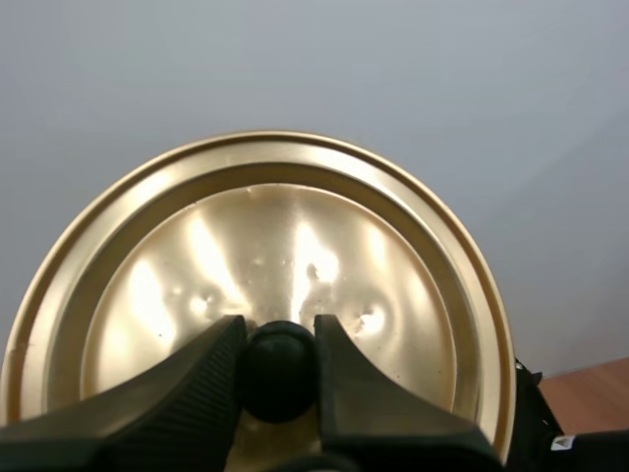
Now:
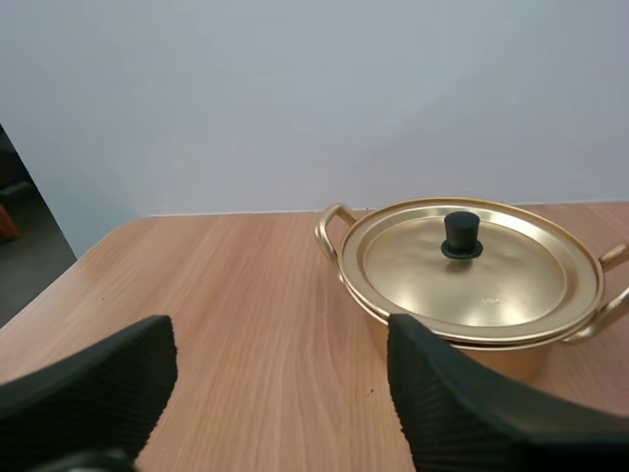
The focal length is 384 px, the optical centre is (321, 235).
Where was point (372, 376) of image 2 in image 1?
out of view
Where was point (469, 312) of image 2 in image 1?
out of view
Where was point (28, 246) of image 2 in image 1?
out of view
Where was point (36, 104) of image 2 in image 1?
out of view
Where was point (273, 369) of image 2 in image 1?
out of view
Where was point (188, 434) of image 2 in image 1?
out of view
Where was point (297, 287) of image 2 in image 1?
out of view
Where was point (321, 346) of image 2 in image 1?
out of view
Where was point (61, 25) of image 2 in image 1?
out of view
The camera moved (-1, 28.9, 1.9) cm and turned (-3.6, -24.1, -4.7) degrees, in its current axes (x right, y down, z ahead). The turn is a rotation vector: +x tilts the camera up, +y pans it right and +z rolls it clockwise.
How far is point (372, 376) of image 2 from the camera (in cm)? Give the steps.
In image 1: out of view, so can't triangulate
Depth by eye ≈ 27.3 cm
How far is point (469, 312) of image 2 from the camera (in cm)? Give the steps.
In image 1: out of view, so can't triangulate
Depth by eye ≈ 21.7 cm
